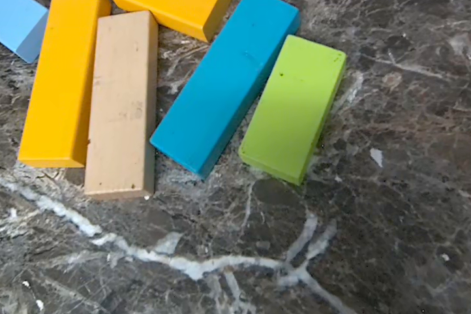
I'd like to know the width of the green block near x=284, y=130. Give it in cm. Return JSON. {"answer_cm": 3.0}
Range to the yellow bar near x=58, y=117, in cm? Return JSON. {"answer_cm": 22.0}
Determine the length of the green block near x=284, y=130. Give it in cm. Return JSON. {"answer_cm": 6.1}
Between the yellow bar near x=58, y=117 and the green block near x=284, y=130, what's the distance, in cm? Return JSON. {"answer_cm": 11.3}
